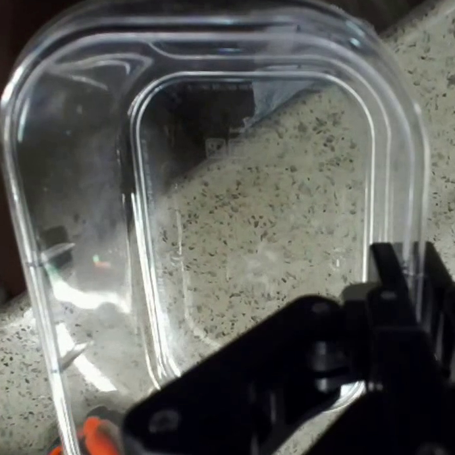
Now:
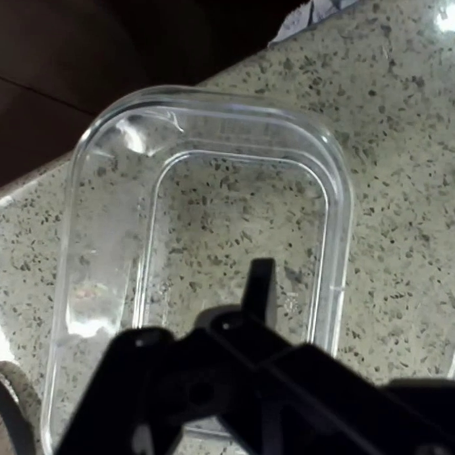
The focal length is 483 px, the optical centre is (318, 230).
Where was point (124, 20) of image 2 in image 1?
out of view
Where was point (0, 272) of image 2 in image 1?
[90, 333]
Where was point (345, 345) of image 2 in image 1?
hidden
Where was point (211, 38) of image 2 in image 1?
out of view
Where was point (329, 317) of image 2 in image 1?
hidden
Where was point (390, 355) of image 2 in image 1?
hidden
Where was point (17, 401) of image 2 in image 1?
hidden
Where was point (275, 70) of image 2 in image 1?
[292, 133]
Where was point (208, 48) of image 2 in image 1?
out of view
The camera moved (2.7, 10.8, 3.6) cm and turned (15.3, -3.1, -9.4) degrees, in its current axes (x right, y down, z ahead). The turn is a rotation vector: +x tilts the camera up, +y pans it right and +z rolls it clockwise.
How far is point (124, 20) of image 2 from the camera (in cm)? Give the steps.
In image 1: out of view, so can't triangulate
Depth ~ 108.7 cm
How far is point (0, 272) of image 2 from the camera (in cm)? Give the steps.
In image 1: (90, 333)
Lens distortion: small
Corrected for the turn = (90, 333) rotated by (-15.3, 3.1, 9.4) degrees = (78, 433)
Shift in y = 433 - 272 = 161 px
Pixels from centre = 433 - 230 = 203 px
Depth = (focal length * move down - pixels from centre * move ahead) / shift = (483 * 10.8 - 203 * 3.6) / 161 = (5216.4 - 730.8) / 161 = 4485.6 / 161 = 27.9 cm
